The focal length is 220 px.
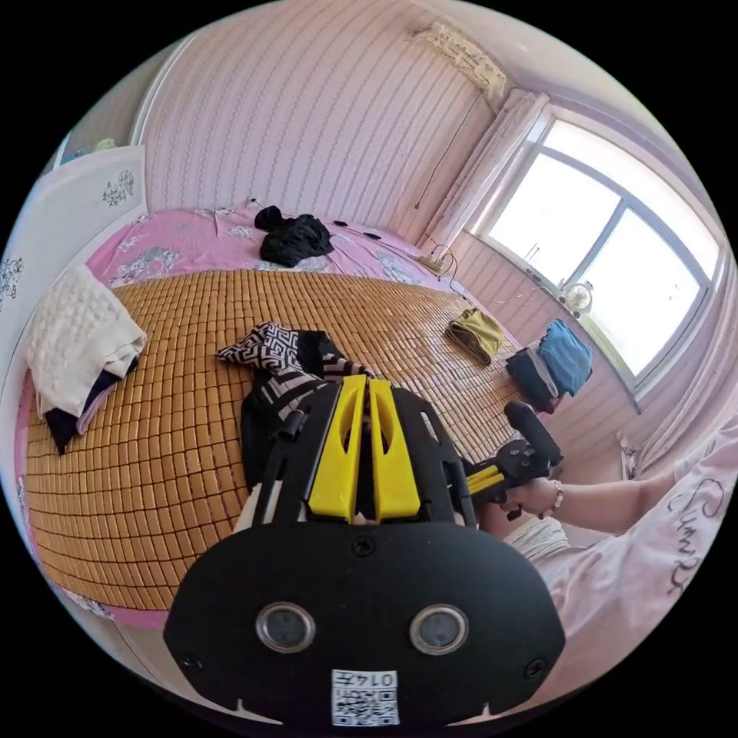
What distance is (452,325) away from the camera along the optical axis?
82.3 centimetres

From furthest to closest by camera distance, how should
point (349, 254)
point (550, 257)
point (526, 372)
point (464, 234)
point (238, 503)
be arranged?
point (464, 234), point (550, 257), point (349, 254), point (526, 372), point (238, 503)

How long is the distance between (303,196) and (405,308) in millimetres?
1377

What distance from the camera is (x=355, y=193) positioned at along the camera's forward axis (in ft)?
4.654

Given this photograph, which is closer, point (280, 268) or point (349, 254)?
point (280, 268)

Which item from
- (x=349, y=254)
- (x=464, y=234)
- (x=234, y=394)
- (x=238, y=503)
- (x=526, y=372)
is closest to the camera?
(x=238, y=503)

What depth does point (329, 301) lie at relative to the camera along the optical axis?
670mm

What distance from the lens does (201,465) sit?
258mm

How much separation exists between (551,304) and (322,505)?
6.600 ft

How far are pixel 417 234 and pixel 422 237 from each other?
6.5 cm

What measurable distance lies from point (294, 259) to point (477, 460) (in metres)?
0.900

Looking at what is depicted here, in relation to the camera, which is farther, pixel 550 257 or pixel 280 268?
pixel 550 257

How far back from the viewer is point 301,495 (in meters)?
0.062

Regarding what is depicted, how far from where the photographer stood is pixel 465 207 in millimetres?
1561

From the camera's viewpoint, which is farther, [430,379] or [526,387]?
[526,387]

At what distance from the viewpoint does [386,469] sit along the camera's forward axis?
71 mm

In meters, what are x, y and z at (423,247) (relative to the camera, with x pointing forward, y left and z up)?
(2.022, -0.550, 1.362)

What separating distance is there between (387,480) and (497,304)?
2057 mm

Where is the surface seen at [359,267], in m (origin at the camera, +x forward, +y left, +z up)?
(0.958, 0.060, 0.522)

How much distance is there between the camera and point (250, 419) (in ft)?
1.108

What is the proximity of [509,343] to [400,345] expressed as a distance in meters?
0.835

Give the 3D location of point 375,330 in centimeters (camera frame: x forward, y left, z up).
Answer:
(65.9, -1.1, 14.1)

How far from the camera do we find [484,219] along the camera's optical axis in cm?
164.2
